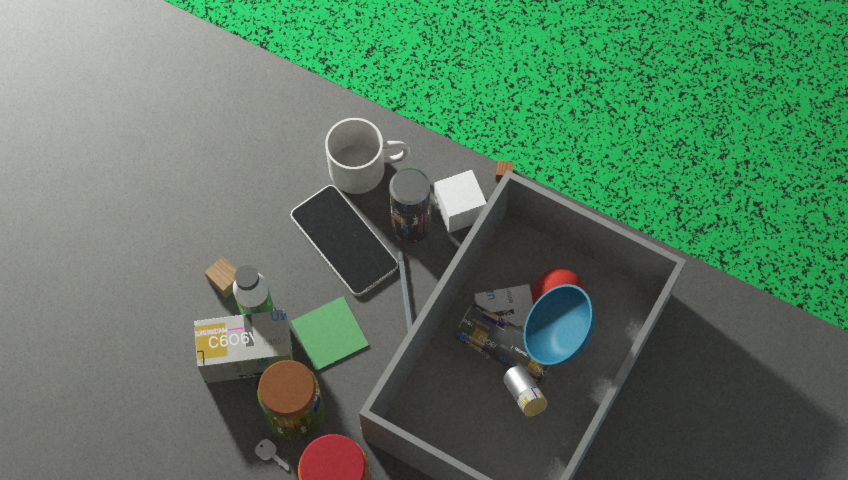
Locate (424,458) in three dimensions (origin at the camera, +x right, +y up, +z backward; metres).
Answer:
(0.001, -0.270, -1.741)

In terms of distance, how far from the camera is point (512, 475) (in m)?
1.807

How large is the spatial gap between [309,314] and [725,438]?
572 millimetres

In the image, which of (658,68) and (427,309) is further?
(658,68)

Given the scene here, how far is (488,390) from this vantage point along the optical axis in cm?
185.2

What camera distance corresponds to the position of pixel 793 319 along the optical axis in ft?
6.208

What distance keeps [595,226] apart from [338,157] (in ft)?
1.277

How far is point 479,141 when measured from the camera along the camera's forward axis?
9.787 ft

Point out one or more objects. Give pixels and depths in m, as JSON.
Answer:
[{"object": "jar", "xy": [291, 400], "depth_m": 1.729}]

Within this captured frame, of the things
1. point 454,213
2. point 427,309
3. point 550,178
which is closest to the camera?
point 427,309

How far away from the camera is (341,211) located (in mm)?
1949

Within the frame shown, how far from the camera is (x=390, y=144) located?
1920 mm

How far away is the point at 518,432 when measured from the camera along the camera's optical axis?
1830mm

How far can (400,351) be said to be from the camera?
1751 mm

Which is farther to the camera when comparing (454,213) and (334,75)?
(334,75)

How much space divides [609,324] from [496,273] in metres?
0.167

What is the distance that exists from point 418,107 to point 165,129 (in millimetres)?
1076

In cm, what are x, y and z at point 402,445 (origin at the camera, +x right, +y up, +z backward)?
(-2.7, -25.5, -174.4)
